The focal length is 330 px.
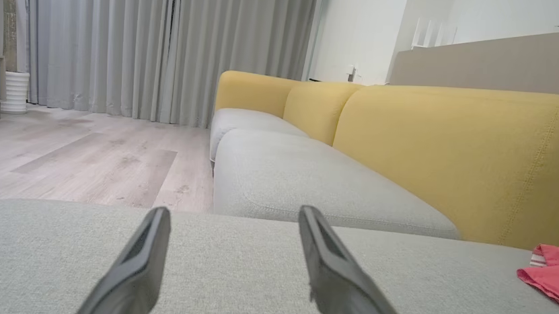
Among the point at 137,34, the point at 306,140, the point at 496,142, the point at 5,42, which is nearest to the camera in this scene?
the point at 496,142

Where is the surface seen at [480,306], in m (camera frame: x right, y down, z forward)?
(0.220, 0.165, 0.371)

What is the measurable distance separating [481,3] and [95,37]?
10.903 ft

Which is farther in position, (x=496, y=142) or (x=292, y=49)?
(x=292, y=49)

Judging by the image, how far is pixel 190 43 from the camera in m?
3.530

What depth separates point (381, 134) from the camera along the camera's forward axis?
1.365 metres

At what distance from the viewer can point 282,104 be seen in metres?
2.926

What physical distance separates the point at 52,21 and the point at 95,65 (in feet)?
1.935

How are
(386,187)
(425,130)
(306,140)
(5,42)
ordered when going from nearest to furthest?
(386,187)
(425,130)
(306,140)
(5,42)

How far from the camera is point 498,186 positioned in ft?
2.672

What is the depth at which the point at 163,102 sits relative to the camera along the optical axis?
11.822 feet

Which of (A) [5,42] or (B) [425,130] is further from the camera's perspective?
(A) [5,42]

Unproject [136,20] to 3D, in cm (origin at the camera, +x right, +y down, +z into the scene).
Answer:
(-148.7, -143.4, 338.2)

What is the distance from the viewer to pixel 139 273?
7.1 centimetres

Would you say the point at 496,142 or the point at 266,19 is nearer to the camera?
the point at 496,142

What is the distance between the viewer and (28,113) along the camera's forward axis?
2.791 metres

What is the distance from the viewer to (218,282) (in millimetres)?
311

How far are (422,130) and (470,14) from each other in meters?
1.087

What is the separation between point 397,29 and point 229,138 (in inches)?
46.82

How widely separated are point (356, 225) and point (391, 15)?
1.733 meters

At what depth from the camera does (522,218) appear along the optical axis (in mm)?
779

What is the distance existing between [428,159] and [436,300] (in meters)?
0.767

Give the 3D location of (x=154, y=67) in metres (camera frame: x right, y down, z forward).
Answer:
(-1.357, -0.978, 3.512)
